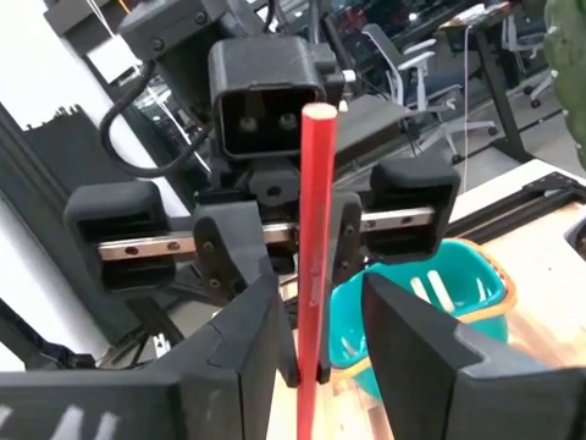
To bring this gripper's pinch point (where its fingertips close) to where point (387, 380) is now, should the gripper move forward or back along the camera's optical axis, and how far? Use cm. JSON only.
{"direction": "back", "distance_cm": 2.3}

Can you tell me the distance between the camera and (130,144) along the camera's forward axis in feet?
11.30

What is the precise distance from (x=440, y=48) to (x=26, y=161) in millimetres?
3065

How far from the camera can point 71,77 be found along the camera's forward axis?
3.35 metres

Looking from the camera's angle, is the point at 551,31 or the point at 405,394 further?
the point at 551,31

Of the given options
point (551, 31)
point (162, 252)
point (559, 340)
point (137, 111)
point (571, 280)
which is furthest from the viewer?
point (137, 111)

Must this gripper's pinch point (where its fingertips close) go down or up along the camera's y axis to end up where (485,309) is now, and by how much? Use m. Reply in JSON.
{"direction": "down", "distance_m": 0.076}

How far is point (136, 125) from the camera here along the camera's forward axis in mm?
3473

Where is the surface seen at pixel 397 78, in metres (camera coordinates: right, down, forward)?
(0.772, -1.045, 2.939)

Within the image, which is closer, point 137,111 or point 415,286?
point 415,286

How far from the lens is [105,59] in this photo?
11.073ft

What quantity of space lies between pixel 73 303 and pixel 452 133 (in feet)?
10.81

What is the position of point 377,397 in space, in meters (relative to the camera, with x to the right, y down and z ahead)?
(0.106, 0.223, 0.497)

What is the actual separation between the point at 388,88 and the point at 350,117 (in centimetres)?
205.6

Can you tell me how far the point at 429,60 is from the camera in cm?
298.1

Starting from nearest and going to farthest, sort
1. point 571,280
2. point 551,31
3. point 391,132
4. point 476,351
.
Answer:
point 476,351
point 551,31
point 571,280
point 391,132

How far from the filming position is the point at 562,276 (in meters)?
0.52

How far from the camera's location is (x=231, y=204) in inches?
7.15

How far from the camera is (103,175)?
322.0cm

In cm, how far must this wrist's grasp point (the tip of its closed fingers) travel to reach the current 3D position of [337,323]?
46.6

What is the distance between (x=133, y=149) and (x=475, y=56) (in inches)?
113.15

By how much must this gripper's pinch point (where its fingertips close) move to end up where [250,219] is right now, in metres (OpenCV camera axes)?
(-0.028, -0.019, 0.067)

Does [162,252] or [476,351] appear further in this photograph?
[162,252]

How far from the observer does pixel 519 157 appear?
8.471 ft

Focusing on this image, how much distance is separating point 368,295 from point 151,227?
4.63 inches

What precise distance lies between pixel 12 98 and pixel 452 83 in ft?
11.17

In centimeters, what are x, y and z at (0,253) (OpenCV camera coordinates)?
(-204.8, 23.5, 272.3)
